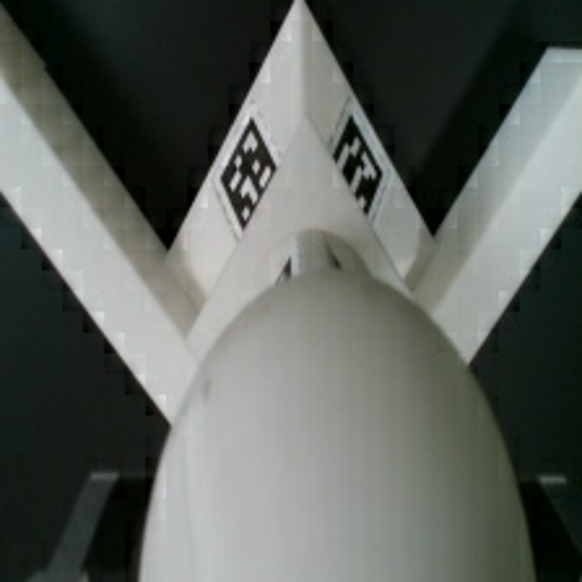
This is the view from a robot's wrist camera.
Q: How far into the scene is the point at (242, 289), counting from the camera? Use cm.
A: Approximately 12.9 centimeters.
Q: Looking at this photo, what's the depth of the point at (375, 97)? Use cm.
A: About 18.0 centimeters from the camera.
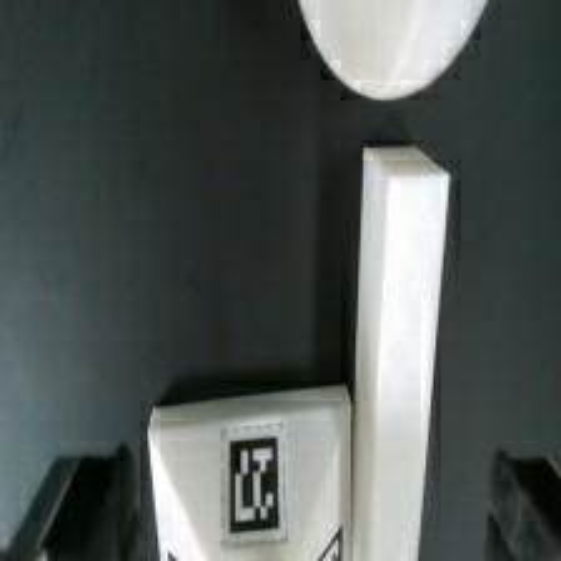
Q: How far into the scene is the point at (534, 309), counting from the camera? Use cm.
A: Approximately 17.7 centimeters.
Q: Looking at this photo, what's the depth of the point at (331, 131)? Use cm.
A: About 15.4 centimeters from the camera.
